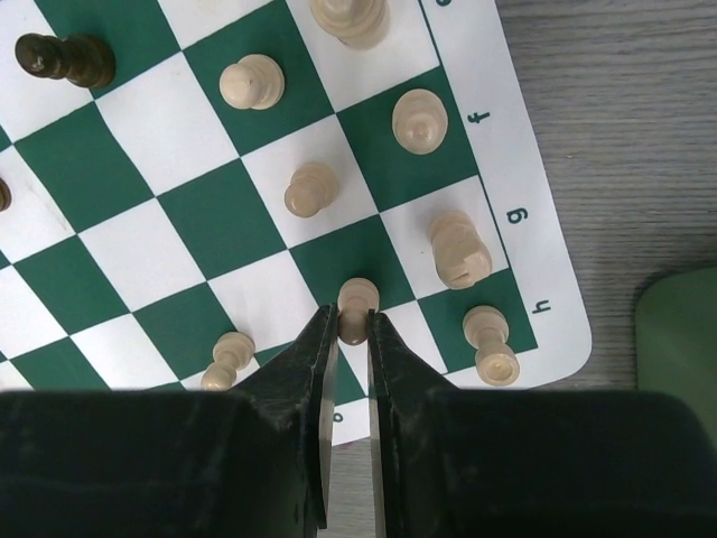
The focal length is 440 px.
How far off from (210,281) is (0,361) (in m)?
0.116

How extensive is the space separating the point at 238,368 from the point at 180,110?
97 millimetres

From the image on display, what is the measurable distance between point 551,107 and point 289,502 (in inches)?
5.29

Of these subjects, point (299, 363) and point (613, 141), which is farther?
point (613, 141)

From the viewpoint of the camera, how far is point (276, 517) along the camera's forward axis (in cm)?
5.8

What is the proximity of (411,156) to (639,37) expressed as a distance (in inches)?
2.95

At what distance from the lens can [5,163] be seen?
0.526ft

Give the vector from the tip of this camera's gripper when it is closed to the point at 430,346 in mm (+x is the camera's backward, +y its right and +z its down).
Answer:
(-28, 31, 14)

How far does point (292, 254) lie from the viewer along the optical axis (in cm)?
16.6

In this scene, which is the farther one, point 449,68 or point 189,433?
point 449,68

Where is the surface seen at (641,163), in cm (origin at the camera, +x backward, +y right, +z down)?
(-14.3, 9.3, -3.5)

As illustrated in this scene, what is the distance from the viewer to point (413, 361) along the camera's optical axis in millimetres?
98

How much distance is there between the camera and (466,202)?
0.500ft

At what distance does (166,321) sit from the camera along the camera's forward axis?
0.598 ft

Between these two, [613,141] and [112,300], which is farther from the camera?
[112,300]

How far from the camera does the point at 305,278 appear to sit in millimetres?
169

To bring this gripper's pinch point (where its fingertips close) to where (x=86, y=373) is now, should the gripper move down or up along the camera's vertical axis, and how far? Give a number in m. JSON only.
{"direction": "down", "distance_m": 0.030}

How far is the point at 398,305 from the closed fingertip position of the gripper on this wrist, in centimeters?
2.8

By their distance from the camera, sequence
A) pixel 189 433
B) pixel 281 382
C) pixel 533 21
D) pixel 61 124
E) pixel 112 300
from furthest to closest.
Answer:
pixel 112 300 > pixel 61 124 > pixel 533 21 > pixel 281 382 > pixel 189 433

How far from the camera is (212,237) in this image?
0.166m

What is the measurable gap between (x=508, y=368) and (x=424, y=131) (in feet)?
0.270

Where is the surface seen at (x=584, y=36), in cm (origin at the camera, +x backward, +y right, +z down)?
(-13.0, 6.7, -7.0)

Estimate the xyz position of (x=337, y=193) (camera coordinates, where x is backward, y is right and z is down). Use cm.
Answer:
(-15.3, -0.8, -2.6)

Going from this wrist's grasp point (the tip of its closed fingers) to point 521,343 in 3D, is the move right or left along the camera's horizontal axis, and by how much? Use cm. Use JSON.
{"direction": "right", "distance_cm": 6.7}

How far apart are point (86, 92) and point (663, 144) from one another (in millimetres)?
192

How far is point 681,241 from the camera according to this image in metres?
0.153

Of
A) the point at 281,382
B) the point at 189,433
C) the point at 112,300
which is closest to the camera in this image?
the point at 189,433
